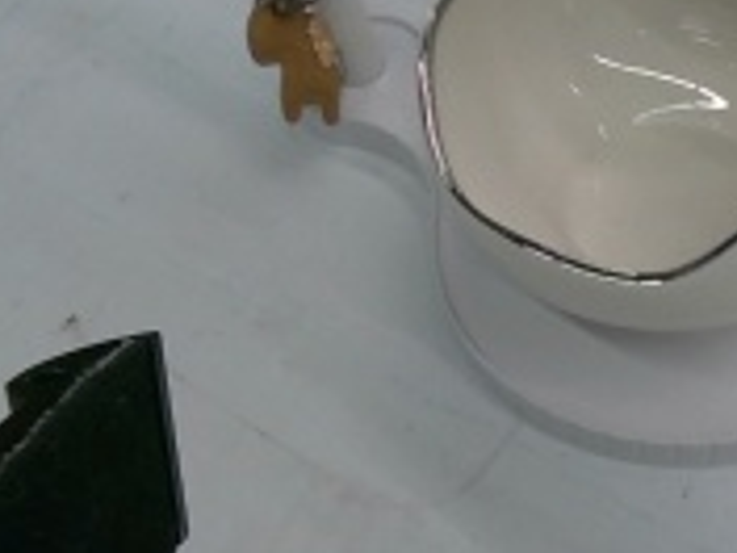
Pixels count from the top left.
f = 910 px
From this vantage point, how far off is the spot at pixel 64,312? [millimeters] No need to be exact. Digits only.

354

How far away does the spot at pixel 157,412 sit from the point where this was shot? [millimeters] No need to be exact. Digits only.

92

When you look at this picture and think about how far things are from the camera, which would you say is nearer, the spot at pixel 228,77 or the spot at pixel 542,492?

spot at pixel 542,492

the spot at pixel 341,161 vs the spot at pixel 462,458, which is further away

spot at pixel 341,161

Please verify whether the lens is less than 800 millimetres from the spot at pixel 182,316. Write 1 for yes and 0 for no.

1

